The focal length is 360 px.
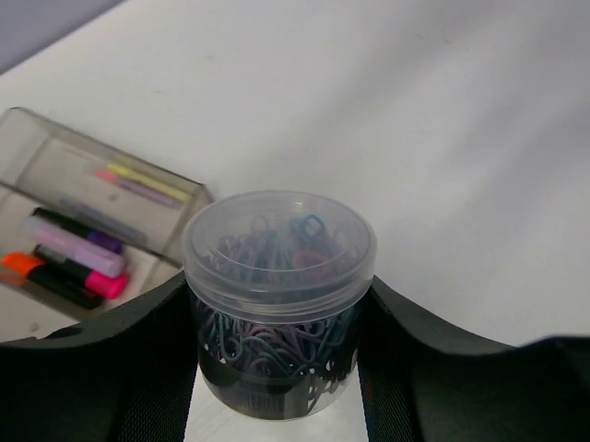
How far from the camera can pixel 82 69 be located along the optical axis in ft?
1.498

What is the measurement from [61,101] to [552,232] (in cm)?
61.1

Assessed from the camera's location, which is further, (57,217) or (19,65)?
(19,65)

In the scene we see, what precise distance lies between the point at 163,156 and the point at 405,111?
30.1 cm

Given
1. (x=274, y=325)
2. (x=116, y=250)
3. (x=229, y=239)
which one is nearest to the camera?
(x=274, y=325)

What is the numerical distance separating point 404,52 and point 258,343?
484mm

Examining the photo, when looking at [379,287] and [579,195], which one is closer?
[379,287]

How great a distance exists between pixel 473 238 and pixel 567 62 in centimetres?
29.0

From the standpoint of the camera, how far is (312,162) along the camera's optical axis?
0.429 meters

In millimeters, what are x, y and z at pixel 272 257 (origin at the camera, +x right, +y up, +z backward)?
(-6, -10, -110)

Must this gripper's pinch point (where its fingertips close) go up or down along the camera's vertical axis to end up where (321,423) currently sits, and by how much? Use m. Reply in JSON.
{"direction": "down", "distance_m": 0.181}

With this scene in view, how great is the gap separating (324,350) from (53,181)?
0.437 m

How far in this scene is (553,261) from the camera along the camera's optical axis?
403mm

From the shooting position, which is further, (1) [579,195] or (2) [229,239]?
(1) [579,195]

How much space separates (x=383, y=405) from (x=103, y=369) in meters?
0.061

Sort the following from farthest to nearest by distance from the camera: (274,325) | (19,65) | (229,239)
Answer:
(19,65) > (229,239) > (274,325)

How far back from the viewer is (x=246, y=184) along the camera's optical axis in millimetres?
420

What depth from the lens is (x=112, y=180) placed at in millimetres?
415

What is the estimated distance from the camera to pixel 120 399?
0.232ft

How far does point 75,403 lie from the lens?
2.33 inches

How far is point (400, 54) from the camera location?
472 mm

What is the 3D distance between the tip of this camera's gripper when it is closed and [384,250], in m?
0.275

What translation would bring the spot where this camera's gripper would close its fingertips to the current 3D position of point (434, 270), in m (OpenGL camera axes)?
(0.162, -0.034, -0.248)

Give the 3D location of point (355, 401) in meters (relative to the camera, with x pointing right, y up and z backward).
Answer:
(0.062, -0.179, -0.361)

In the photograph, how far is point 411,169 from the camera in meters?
0.429

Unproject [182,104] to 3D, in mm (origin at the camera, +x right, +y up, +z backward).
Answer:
(-137, 148, -446)

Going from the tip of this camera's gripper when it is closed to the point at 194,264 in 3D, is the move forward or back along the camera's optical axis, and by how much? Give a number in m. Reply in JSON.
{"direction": "back", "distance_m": 0.046}
